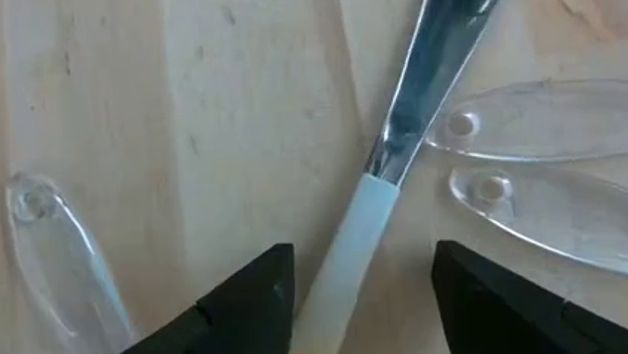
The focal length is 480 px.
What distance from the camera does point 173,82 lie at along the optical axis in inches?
4.39

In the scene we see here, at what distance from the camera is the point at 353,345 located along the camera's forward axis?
3.98 inches

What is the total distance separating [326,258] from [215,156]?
0.108 feet

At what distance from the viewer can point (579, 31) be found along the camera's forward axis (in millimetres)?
102

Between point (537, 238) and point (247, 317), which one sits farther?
point (537, 238)

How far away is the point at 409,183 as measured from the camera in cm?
10.2

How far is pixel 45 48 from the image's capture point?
4.61 inches

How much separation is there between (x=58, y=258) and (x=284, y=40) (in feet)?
0.23

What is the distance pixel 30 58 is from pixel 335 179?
3.08 inches

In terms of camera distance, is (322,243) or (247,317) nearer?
(247,317)

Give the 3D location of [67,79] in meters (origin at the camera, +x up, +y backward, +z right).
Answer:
(0.023, -0.115, -0.057)

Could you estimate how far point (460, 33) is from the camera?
105 millimetres

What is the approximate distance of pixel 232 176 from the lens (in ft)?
0.35

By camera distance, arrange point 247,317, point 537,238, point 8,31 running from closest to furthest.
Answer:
point 247,317 < point 537,238 < point 8,31

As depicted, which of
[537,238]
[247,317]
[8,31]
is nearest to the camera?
[247,317]

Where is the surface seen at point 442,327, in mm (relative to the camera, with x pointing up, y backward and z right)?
(-31, -99, 27)

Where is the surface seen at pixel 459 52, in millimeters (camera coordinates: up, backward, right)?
(27, -104, 31)

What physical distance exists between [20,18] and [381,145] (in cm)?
9.2

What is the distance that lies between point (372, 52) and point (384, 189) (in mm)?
30

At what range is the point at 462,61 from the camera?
0.10 m

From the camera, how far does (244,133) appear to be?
0.11 metres

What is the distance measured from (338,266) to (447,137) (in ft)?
0.12

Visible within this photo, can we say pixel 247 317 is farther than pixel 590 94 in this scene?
No
